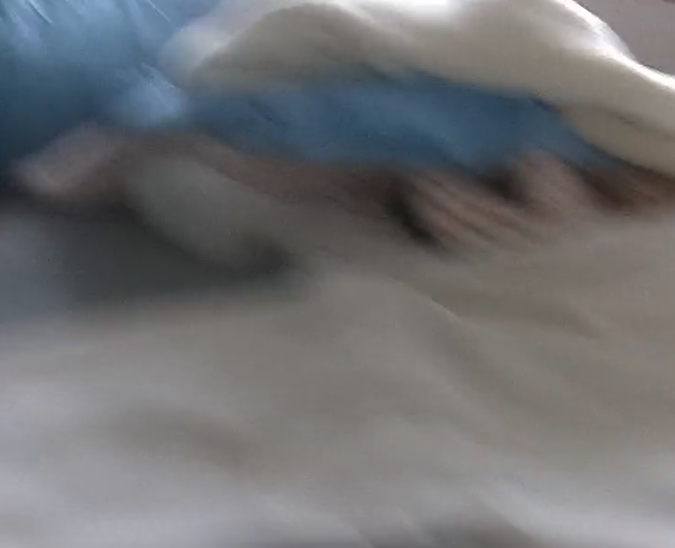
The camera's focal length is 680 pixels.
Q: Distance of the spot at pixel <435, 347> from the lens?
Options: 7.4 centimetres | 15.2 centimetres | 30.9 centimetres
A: 30.9 centimetres
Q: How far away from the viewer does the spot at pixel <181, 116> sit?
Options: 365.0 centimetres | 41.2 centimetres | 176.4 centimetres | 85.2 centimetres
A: 41.2 centimetres
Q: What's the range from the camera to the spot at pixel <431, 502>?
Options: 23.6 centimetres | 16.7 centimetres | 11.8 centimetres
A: 23.6 centimetres
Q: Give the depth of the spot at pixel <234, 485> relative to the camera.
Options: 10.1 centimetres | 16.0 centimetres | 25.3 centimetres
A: 25.3 centimetres
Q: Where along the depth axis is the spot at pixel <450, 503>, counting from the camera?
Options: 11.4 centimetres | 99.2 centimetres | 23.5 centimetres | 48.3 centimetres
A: 23.5 centimetres
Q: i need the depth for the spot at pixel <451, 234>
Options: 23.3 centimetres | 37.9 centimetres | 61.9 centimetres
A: 37.9 centimetres
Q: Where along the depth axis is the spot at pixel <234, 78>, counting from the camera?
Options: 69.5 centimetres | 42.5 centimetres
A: 42.5 centimetres
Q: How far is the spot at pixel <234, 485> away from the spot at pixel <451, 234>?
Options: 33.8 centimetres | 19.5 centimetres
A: 19.5 centimetres
